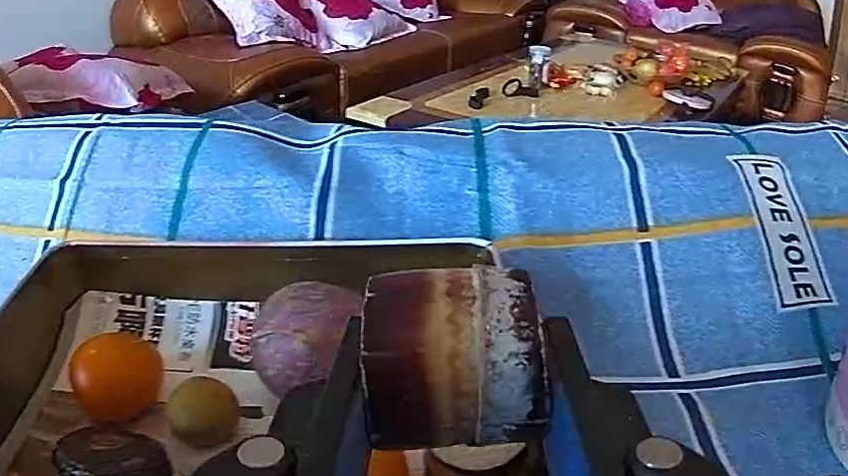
Of the two upright gridlines in a rule-of-thirds overlay, which one, left or right, is closer to the purple fruit at (x=296, y=338)? Answer: Left
If the image were cropped to keep only x >= width / 2, would the purple fruit at (x=296, y=338) be cut out? Answer: Yes
